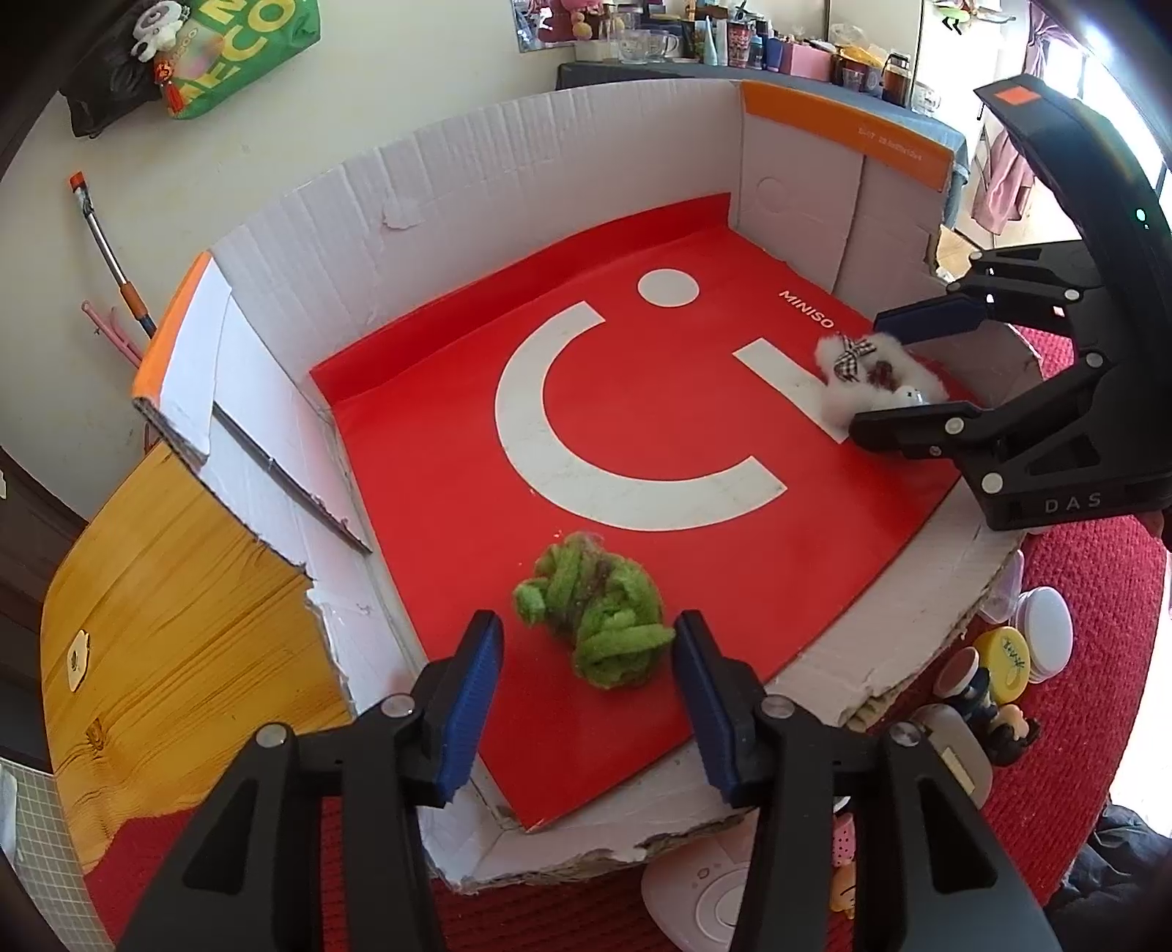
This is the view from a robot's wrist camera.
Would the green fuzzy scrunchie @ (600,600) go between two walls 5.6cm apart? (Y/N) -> Y
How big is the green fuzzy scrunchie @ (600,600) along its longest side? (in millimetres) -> around 43mm
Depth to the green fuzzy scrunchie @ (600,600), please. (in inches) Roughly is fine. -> around 4in
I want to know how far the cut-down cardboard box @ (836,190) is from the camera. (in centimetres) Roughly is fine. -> around 16cm
